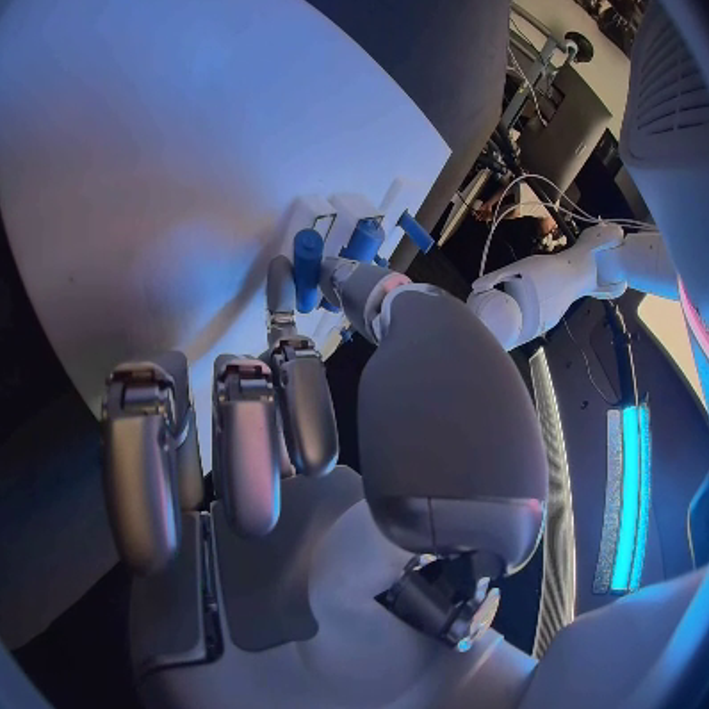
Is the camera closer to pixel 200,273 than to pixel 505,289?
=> Yep.
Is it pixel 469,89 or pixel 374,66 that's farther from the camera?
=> pixel 469,89
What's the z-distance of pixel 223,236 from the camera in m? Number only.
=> 0.082
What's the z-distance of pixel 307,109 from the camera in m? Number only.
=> 0.072
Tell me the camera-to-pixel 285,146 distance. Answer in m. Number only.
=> 0.077
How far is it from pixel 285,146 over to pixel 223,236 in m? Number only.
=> 0.038
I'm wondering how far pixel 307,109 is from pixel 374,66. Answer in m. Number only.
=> 0.043
